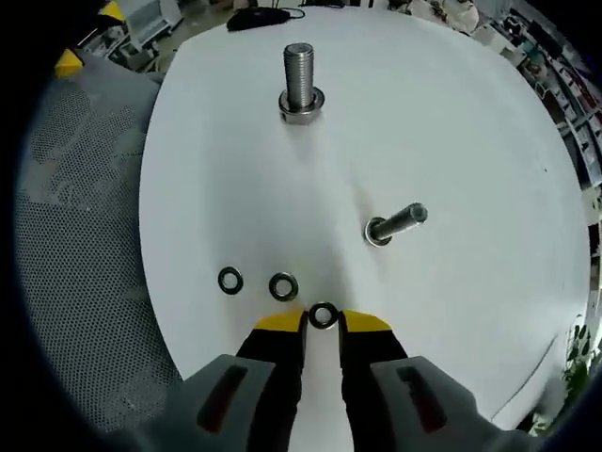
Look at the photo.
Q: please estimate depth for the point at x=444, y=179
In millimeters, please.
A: About 141 mm
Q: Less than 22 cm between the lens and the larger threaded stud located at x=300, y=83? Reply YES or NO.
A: YES
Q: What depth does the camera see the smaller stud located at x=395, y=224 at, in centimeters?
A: About 9.0 cm
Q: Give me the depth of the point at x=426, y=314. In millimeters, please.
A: About 121 mm
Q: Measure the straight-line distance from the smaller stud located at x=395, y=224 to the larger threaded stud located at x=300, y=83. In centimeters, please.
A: About 10.9 cm
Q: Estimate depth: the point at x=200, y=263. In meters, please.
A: About 0.126 m
